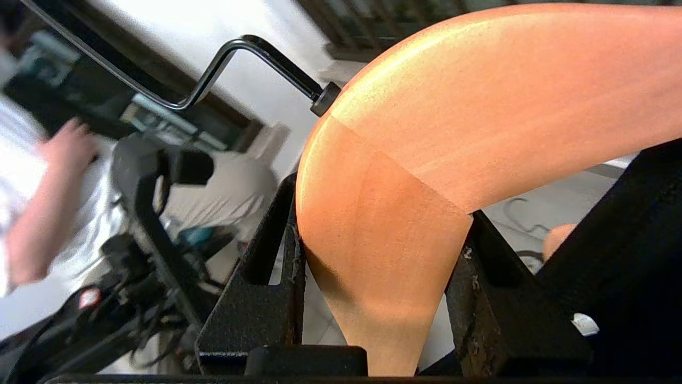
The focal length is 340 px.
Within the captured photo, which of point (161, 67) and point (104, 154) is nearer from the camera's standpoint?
point (104, 154)

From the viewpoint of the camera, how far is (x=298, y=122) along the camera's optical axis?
62.63 inches

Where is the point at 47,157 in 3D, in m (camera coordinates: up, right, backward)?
(0.077, -0.682, -0.783)

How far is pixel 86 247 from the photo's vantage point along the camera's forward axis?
2.689 ft

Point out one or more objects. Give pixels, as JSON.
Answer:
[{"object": "wooden hanger", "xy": [453, 106]}]

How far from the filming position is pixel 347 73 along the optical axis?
4.444 feet

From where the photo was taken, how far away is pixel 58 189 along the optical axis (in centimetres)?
75.7

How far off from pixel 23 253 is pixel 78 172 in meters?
0.196

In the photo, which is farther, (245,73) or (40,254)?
(245,73)

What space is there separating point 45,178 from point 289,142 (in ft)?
3.161

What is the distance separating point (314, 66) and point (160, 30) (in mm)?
557

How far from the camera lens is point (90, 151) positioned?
0.816 metres

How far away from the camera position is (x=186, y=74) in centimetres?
126.9

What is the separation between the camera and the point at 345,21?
47.18 inches

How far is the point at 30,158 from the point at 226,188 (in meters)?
0.423

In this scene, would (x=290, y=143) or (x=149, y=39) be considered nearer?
(x=149, y=39)

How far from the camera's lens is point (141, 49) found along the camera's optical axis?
3.823 ft

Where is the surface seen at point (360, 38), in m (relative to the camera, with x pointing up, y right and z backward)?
(0.556, 0.057, -1.254)
